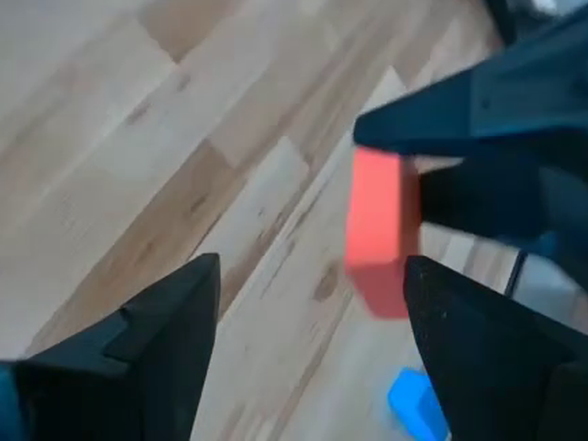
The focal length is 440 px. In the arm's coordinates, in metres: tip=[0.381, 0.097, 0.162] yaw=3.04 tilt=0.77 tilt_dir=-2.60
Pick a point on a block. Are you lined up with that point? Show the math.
Block: pixel (376, 251)
Spot straight below the gripper: (109, 254)
Offset right in the picture ≈ 0.015 m
Offset up in the picture ≈ 0.006 m
Picture right, in the arm's axes = (cos(yaw), sin(yaw)) = (cos(3.04), sin(3.04)) = (-0.995, 0.101)
Picture up, in the arm's axes = (-sin(yaw), cos(yaw)) = (-0.101, -0.995)
Move = offset right × picture right + offset up × picture up = 0.015 × (-0.995, 0.101) + 0.006 × (-0.101, -0.995) = (-0.016, -0.004) m
New position = tip + move = (0.381, 0.097) + (-0.016, -0.004) = (0.365, 0.093) m
Distance to move = √((-0.016)² + (-0.004)²) = 0.016 m
Lined up (within 0.02 m)? 0.016 < 0.02, so yes
